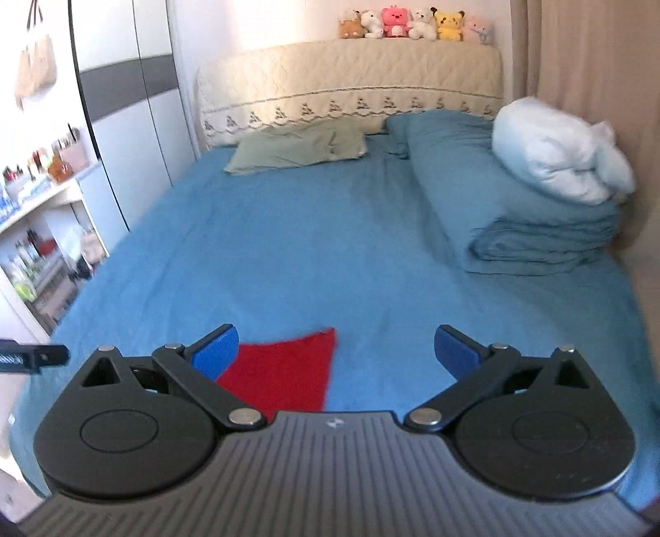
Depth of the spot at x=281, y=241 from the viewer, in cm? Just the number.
92.7
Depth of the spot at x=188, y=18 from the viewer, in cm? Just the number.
133.5
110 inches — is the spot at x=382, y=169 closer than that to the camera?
Yes
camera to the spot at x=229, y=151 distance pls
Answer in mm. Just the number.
1677
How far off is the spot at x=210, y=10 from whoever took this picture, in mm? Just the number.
1307
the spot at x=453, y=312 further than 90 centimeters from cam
No
